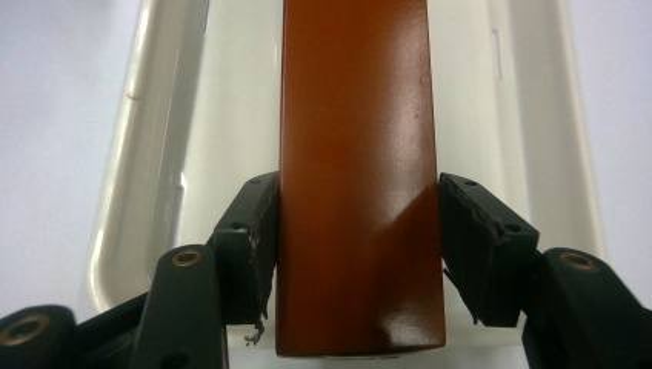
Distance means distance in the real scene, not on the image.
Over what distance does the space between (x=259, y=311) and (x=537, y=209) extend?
0.166m

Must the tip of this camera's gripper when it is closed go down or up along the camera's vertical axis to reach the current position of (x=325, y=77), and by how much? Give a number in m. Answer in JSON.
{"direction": "up", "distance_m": 0.035}

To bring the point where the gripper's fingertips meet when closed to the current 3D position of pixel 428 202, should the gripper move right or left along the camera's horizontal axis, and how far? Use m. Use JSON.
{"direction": "right", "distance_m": 0.018}

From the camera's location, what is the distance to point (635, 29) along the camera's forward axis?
0.778ft

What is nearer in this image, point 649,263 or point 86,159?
point 86,159

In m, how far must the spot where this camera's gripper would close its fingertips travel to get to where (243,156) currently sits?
0.073

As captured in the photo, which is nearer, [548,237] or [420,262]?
[420,262]

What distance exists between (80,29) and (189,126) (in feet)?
0.239

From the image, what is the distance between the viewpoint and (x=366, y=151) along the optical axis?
8.7 cm

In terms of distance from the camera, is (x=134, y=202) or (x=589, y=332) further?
(x=134, y=202)

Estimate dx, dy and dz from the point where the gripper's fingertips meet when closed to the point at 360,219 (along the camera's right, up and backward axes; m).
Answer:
(0.000, -0.002, 0.028)

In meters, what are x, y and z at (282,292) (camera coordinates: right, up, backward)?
(-0.010, -0.026, -0.080)

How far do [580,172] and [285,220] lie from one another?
5.87 inches

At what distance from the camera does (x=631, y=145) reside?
0.707ft

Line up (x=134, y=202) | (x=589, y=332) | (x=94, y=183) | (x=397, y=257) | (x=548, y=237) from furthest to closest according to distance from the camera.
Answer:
1. (x=548, y=237)
2. (x=94, y=183)
3. (x=134, y=202)
4. (x=397, y=257)
5. (x=589, y=332)

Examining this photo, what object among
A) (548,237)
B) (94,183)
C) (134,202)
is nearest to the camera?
(134,202)

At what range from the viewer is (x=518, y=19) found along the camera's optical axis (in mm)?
201

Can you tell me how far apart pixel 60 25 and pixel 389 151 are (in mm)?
177

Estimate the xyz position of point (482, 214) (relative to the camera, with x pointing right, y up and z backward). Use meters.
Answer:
(0.034, -0.007, -0.073)

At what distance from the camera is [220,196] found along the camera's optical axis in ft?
0.514

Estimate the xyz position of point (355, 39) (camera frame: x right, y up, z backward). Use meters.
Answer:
(0.008, 0.040, -0.092)

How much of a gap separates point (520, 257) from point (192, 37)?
17.0 cm

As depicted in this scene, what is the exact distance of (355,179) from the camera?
86 millimetres

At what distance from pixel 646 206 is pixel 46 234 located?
327mm

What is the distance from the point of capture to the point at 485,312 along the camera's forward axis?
0.237 ft

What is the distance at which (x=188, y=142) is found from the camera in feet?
0.522

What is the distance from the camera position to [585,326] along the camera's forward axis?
4.9cm
